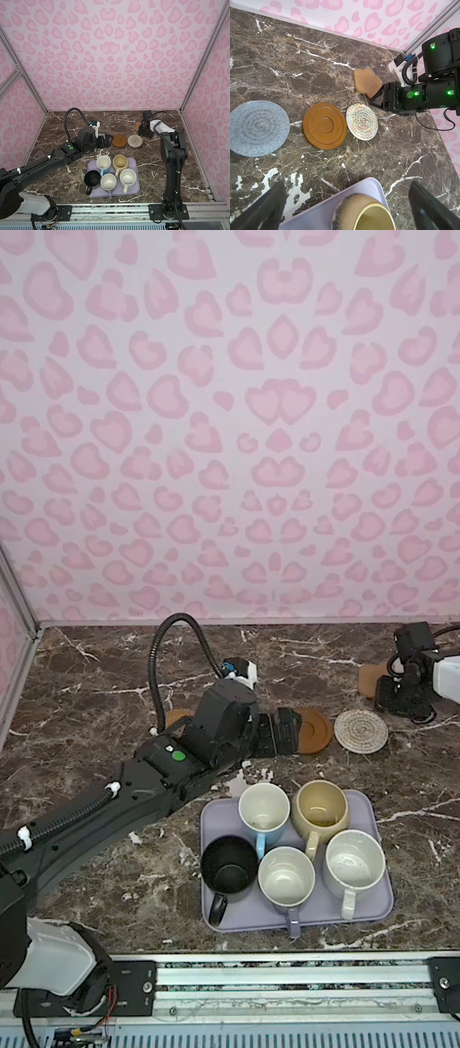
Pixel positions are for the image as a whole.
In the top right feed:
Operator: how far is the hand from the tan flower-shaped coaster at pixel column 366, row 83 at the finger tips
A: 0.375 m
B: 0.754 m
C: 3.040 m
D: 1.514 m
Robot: A
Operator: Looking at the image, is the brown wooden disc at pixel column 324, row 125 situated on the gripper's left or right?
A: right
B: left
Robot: B
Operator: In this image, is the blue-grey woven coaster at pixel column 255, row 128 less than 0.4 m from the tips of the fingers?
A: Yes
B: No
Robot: A
